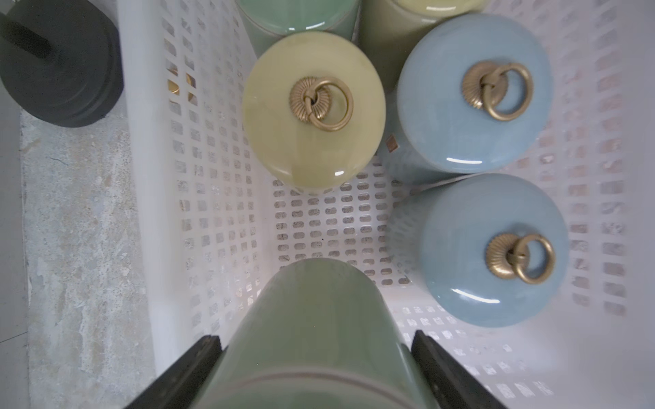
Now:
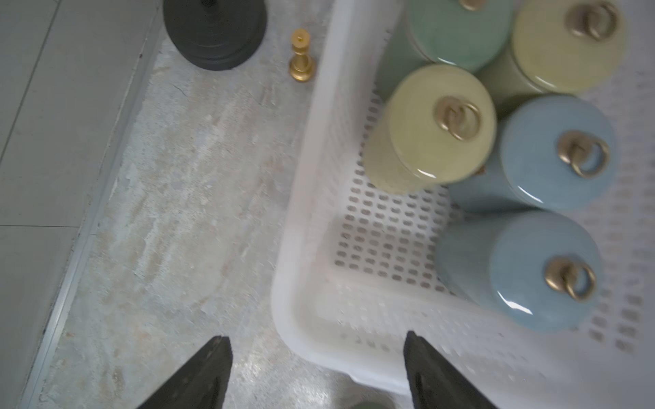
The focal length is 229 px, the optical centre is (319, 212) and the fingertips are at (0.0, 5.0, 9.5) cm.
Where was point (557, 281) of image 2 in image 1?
[504, 265]
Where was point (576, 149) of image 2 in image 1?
[485, 88]
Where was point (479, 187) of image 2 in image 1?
[401, 161]
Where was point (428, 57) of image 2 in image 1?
[274, 32]
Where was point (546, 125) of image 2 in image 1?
[444, 66]
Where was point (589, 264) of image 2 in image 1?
[543, 232]
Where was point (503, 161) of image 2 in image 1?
[405, 130]
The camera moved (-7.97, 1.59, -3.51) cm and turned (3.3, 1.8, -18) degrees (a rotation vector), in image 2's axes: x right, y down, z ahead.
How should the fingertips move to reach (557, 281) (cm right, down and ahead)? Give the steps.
Same point in image 1: (504, 265)
Lens distortion: small
Without the rotation = (504, 265) rotated by (-3.3, -1.8, 18) degrees = (469, 331)
Parallax in x = 469 - 557 = -88 px
Pixels from centre = 469 - 319 = 150 px
Depth = (focal length · move right - pixels from centre · move ahead) / parallax = (229 · (-7.97) - 150 · (-3.51)) / (-88) = (-1825.13 - (-526.5)) / (-88) = -1298.63 / (-88) = 14.8 cm
Right of the camera ≈ 15.5 cm
Down from the camera ≈ 4.1 cm
Offset = (right, down, depth) - fingertips = (15.5, 4.1, 14.8) - (0.0, 5.0, 9.5) = (15.5, -0.9, 5.3) cm
If I closed now, would that point be between the fingertips? no
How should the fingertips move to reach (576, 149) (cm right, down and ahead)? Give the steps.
Same point in image 1: (485, 88)
Lens distortion: small
Without the rotation = (485, 88) rotated by (-3.3, -1.8, 18) degrees = (497, 160)
Parallax in x = 497 - 576 = -79 px
Pixels from centre = 497 - 319 = 178 px
Depth = (focal length · move right - pixels from centre · move ahead) / parallax = (229 · (-7.97) - 178 · (-3.51)) / (-79) = (-1825.13 - (-624.78)) / (-79) = -1200.35 / (-79) = 15.2 cm
Right of the camera ≈ 17.1 cm
Down from the camera ≈ -4.0 cm
Offset = (right, down, depth) - fingertips = (17.1, -4.0, 15.2) - (0.0, 5.0, 9.5) = (17.1, -9.0, 5.7) cm
If I closed now, would that point be between the fingertips? no
